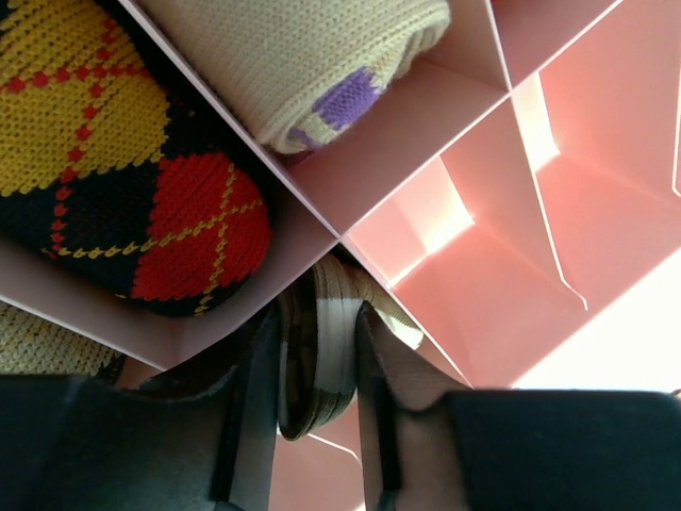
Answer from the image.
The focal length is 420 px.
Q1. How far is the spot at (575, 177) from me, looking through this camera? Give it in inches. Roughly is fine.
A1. Its depth is about 8 in.

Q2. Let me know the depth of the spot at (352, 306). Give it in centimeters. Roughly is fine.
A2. The spot at (352, 306) sits about 13 cm away.

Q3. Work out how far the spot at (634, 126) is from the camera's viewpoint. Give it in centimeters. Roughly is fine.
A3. Maybe 17 cm.

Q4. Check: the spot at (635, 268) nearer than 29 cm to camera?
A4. yes

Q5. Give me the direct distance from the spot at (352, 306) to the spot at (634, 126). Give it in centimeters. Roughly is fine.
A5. Straight line: 14 cm.

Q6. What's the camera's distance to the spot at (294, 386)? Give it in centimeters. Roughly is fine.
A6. I'd estimate 12 cm.

